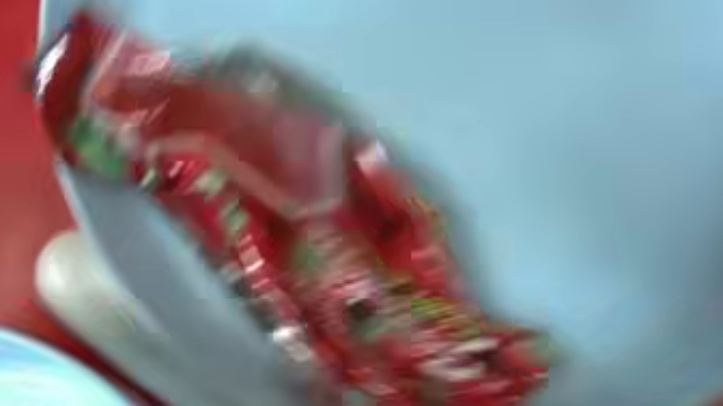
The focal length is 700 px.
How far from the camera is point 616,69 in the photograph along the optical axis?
0.636ft

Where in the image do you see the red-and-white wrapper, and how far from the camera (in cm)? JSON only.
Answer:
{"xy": [295, 241], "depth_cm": 16.4}

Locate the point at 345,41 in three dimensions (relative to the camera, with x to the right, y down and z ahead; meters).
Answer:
(-0.005, -0.042, 0.189)

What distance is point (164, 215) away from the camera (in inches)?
6.68

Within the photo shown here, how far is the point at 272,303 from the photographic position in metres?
0.161

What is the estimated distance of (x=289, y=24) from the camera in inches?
7.41

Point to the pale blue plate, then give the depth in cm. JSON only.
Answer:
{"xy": [597, 82], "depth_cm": 19.3}

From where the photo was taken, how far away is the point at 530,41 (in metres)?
0.193

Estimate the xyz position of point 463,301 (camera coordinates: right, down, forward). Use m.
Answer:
(0.025, 0.025, 0.175)

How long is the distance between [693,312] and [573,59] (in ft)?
0.235

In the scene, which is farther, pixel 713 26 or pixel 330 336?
pixel 713 26

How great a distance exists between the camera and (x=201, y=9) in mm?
186

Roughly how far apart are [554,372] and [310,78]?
0.319 ft

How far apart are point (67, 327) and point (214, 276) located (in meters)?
0.042

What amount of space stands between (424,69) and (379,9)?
0.065ft

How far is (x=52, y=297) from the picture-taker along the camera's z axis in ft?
0.546

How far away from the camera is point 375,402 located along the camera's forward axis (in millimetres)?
160

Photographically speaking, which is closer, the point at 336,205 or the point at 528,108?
the point at 336,205
